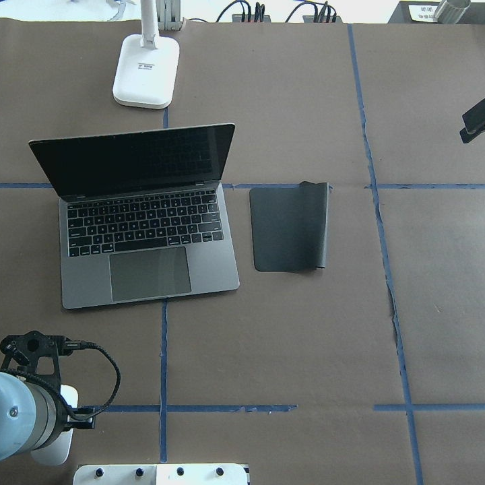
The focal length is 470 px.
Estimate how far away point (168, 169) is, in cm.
89.4
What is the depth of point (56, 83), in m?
0.98
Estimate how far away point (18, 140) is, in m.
0.93
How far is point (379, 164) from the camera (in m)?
0.92
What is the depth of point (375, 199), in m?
0.89
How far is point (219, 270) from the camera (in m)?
0.83
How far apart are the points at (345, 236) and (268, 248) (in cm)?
14.6
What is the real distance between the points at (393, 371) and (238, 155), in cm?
47.5
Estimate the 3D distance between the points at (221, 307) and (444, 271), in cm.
40.6
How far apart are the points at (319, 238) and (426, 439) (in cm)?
36.2
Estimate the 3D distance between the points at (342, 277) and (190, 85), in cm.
49.2
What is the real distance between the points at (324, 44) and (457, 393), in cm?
73.4
